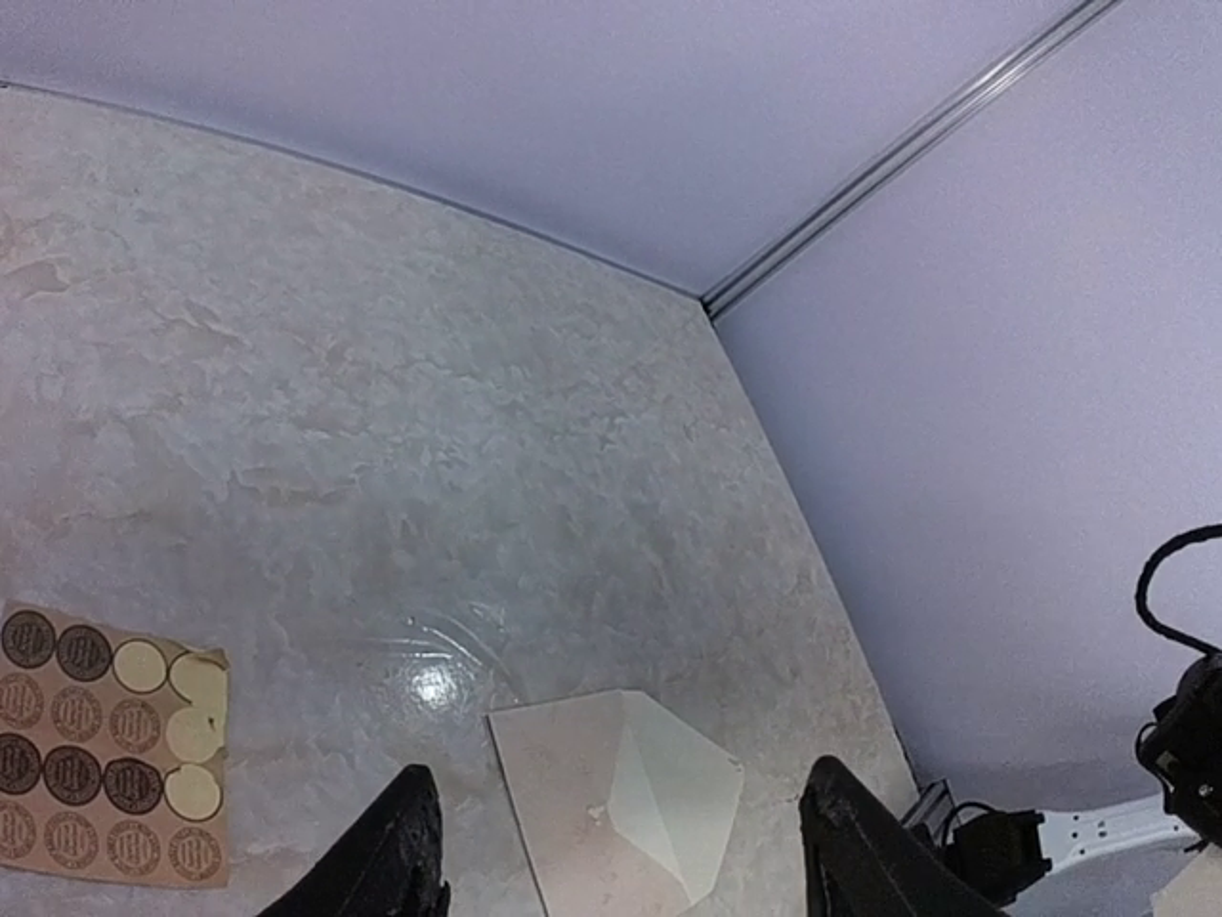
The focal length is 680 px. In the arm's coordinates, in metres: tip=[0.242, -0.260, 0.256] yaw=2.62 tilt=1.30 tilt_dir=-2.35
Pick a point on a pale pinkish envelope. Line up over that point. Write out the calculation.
Pale pinkish envelope: pixel (625, 797)
Where the gripper would land: (241, 865)
Offset right in the image ≈ 0.226 m
Offset up in the image ≈ 0.084 m
Image right, in the arm's axes = (cos(yaw), sin(yaw)) = (cos(2.62), sin(2.62)) = (-0.867, 0.498)
Image up, in the arm's axes = (-sin(yaw), cos(yaw)) = (-0.498, -0.867)
Move = offset right × image right + offset up × image up = 0.226 × (-0.867, 0.498) + 0.084 × (-0.498, -0.867) = (-0.238, 0.040) m
Goal = tip + move = (0.242, -0.260) + (-0.238, 0.040) = (0.004, -0.220) m
Distance to move = √((-0.238)² + 0.040²) = 0.241 m
Lined up to begin with (within 0.02 m)? 0.241 ≥ 0.02, so no
